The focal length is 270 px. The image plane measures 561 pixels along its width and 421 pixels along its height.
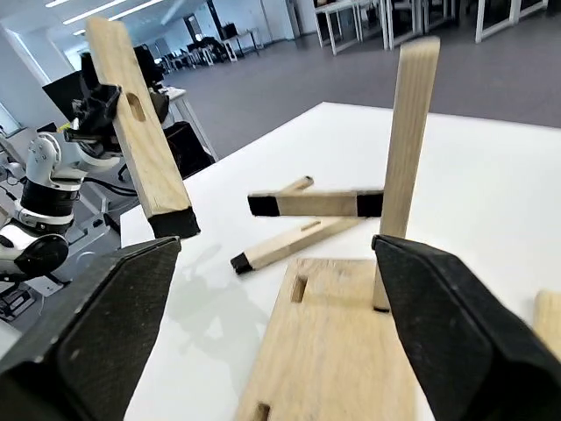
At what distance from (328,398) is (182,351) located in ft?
0.657

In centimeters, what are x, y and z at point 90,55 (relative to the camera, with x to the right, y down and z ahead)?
(-18.6, -17.1, 26.3)

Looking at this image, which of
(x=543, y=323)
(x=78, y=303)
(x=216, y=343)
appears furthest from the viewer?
(x=216, y=343)

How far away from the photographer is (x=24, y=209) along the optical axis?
1.203 feet

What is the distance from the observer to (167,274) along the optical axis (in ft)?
0.295

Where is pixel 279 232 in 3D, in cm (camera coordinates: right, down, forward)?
(0.2, 1.0, 44.3)

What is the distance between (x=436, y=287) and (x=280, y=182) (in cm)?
51.1

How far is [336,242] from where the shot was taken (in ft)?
1.254

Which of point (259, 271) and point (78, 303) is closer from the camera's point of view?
point (78, 303)

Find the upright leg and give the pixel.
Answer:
(408, 149)

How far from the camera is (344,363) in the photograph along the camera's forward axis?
219 millimetres

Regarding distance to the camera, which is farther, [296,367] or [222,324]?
[222,324]

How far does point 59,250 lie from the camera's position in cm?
39.0

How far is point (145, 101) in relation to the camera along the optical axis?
275mm

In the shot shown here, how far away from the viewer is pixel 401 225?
176 millimetres

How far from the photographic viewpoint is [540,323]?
0.715 ft

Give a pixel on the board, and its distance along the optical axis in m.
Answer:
(341, 352), 0.226 m

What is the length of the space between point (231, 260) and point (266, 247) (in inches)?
2.25

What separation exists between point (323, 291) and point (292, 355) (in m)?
0.072
